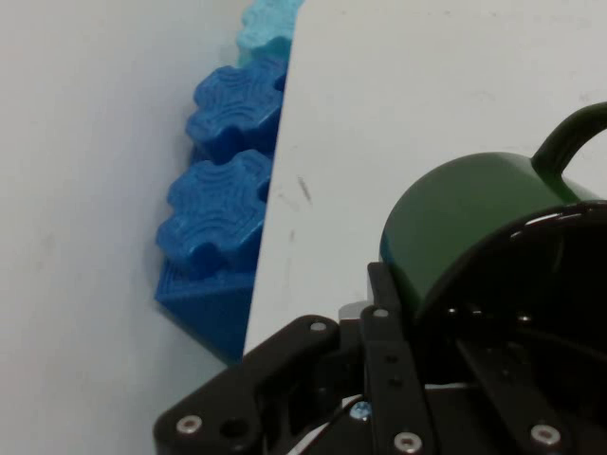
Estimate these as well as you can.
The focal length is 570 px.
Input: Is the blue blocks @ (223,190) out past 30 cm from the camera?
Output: Yep
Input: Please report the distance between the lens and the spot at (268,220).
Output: 46 cm
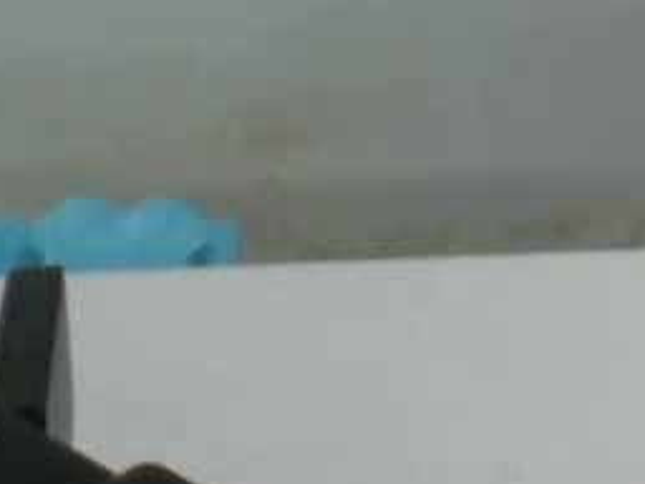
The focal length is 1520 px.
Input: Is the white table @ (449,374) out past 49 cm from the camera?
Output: Yep
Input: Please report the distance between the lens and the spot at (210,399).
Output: 82 cm
